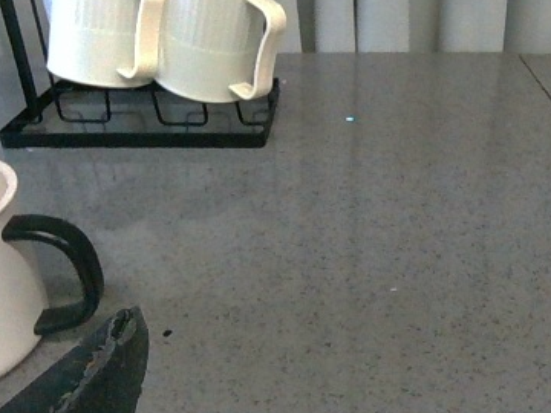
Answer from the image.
What's the camera depth reading for point <204, 172>? Roughly is fine. Say it as you would aloud.
=> forty-eight centimetres
Would point <26, 335> be farther from the viewpoint than point <524, 94>?
=> no
i need the depth for point <334, 5>
Roughly is fine. Say it as you would aloud.
=> seventy centimetres
In three-dimensional space, how far apart are point <449, 271> and point <524, 94>? Roughly is fine. Say it as you would aloud.
=> thirty-one centimetres
